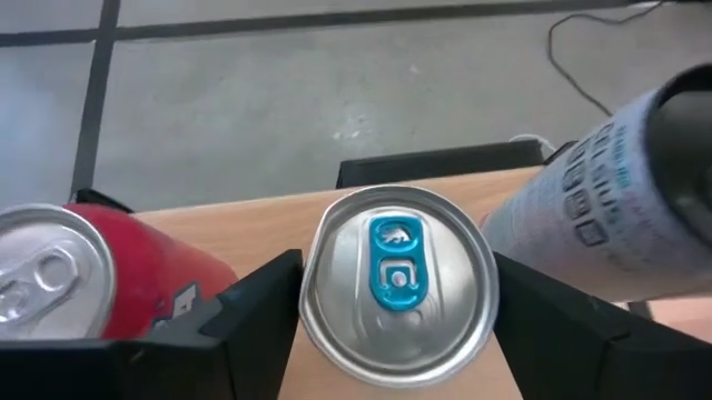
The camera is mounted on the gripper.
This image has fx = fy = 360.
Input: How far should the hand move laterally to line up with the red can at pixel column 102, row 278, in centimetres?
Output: Left by 8.4 cm
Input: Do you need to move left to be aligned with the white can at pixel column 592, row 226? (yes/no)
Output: No
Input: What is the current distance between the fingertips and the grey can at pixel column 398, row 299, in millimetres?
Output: 20 mm
